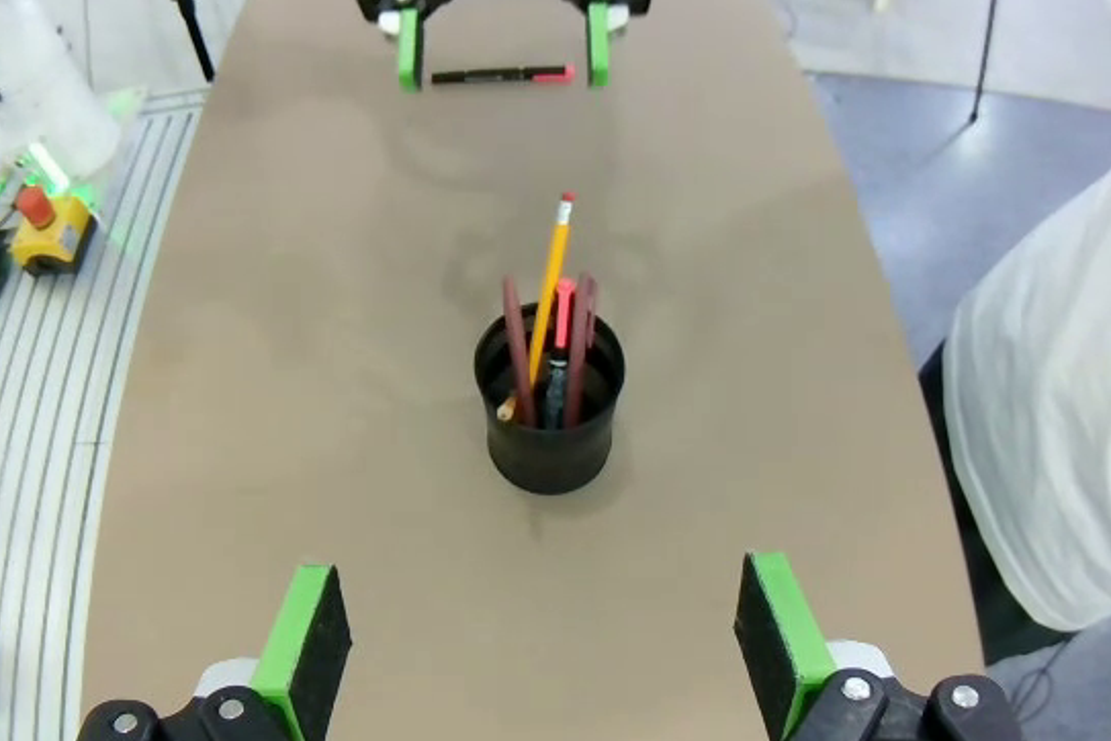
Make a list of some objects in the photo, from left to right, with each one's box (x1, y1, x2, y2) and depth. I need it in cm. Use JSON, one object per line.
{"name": "yellow emergency stop box", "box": [10, 194, 96, 274], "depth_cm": 70.9}
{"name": "black pen cup", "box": [475, 317, 626, 495], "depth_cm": 42.8}
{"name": "yellow pencil", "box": [497, 192, 575, 422], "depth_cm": 40.7}
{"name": "dark red pencil", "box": [503, 276, 536, 426], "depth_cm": 41.1}

